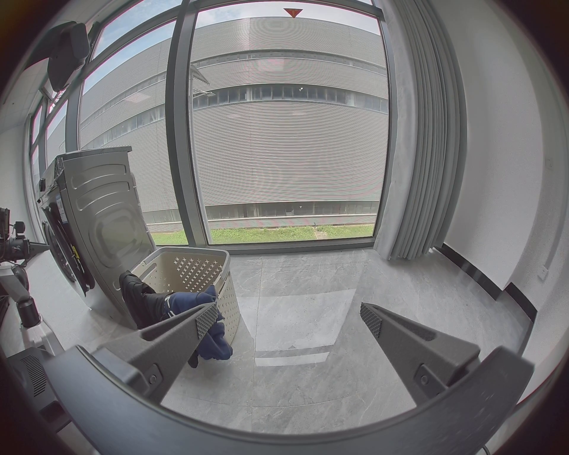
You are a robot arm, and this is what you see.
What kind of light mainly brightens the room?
Daylight from the windows
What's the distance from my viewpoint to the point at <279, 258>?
Approx. 110.9 cm
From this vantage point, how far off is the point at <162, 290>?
Approx. 55.5 cm
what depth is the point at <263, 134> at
Approx. 89.1 cm
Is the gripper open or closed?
The gripper is open.
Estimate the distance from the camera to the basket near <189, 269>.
Approx. 62.0 cm
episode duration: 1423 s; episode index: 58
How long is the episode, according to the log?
The episode lasts 1423 s.
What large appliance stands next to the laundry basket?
A front-loading washing machine
